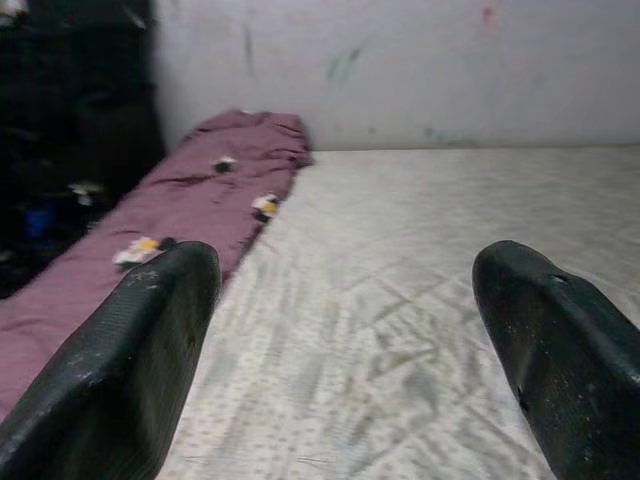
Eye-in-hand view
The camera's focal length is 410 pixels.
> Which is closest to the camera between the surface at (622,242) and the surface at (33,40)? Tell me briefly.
The surface at (622,242).
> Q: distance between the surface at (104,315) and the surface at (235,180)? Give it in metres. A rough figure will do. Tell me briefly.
Straight line: 1.07 meters.
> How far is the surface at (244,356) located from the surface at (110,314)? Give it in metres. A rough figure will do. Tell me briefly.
roughly 0.58 meters
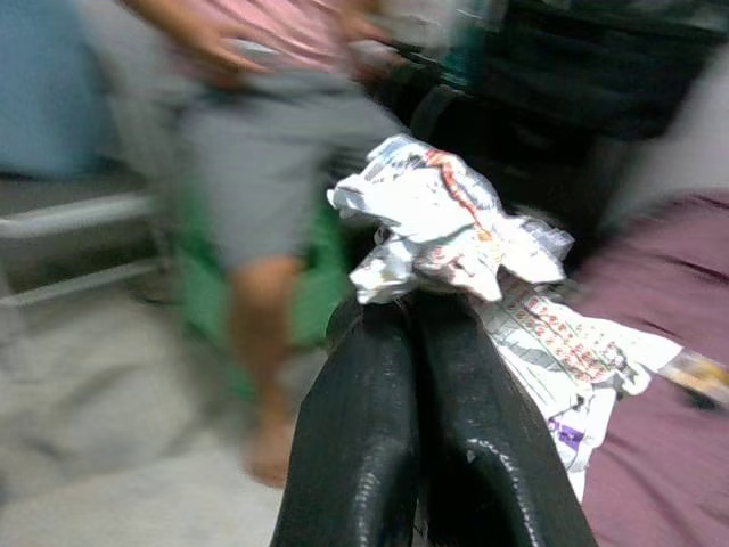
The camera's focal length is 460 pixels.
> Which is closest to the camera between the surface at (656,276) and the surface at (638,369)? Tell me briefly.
The surface at (638,369).
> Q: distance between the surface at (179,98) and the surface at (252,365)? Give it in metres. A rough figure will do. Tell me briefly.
Straight line: 0.51 meters.
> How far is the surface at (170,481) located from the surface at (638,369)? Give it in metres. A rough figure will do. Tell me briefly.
roughly 0.96 meters
